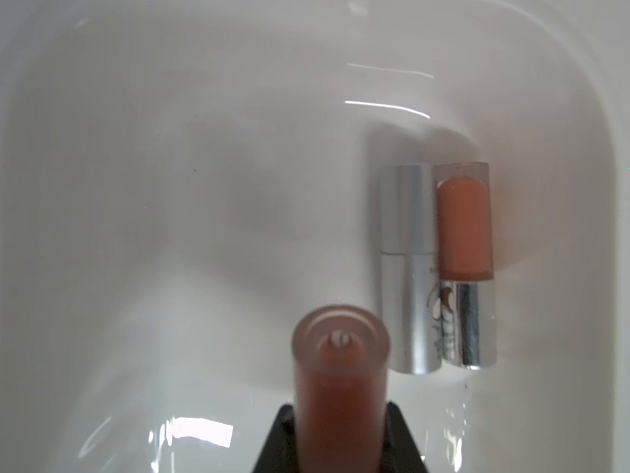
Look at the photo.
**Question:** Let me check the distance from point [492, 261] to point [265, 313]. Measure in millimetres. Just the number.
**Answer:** 94

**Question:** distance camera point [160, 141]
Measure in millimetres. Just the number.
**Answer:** 145

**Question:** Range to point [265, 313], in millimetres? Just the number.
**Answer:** 153

